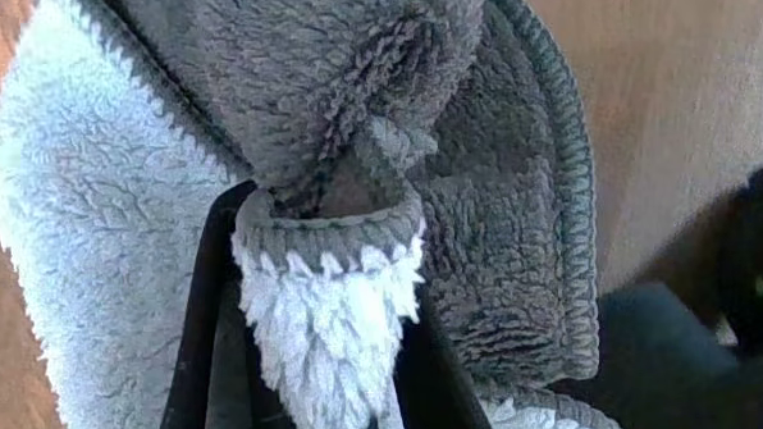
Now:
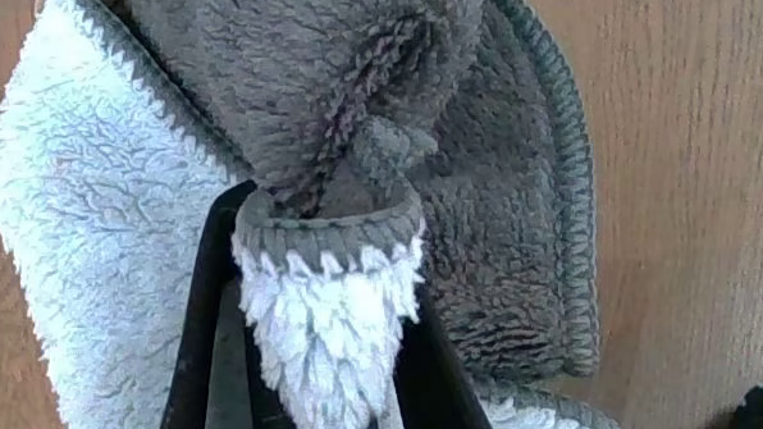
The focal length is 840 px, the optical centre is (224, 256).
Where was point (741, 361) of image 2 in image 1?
[749, 141]
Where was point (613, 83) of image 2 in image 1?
out of view
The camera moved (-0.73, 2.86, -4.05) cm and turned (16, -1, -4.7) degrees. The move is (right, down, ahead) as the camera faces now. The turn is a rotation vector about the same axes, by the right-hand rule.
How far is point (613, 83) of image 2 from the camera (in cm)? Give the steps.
Match in image 1: out of view, so can't triangulate
Depth by eye: about 45.2 cm
